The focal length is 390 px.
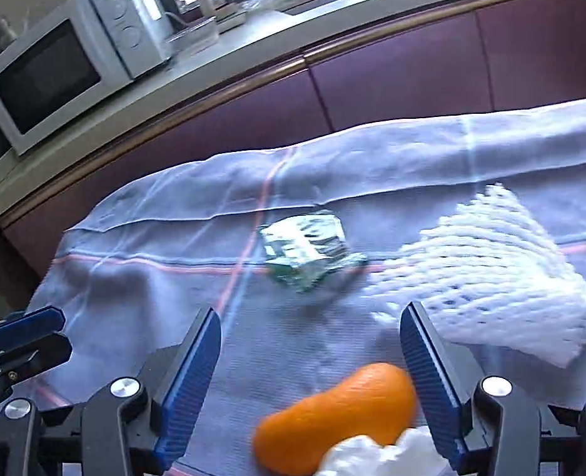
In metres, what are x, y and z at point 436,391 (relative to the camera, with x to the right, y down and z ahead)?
(0.034, 0.037, 0.083)

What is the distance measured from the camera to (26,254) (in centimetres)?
71.3

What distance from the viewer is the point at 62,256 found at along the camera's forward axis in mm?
405

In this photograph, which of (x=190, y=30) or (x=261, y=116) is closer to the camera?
(x=261, y=116)

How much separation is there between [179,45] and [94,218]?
0.535 m

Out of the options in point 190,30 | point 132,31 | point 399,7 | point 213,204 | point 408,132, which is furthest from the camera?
point 190,30

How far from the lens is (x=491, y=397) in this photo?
2.71 inches

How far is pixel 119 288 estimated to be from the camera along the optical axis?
0.316 m

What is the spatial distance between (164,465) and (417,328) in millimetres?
74

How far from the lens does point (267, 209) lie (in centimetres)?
31.8

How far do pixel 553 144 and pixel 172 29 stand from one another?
3.416 feet

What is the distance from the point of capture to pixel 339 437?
0.469ft

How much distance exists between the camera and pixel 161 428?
7.2cm

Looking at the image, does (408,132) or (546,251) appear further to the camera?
(408,132)

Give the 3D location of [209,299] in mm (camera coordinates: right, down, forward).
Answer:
(-61, 45, 271)

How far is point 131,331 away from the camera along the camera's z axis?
0.275m

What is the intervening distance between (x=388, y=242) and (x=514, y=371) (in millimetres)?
119

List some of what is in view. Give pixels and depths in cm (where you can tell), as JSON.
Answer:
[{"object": "white foam fruit net", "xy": [487, 287]}, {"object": "orange peel", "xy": [337, 417], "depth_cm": 14.7}, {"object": "white microwave", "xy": [56, 81], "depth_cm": 69.7}, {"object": "crumpled green-and-clear plastic wrapper", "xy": [306, 251]}]
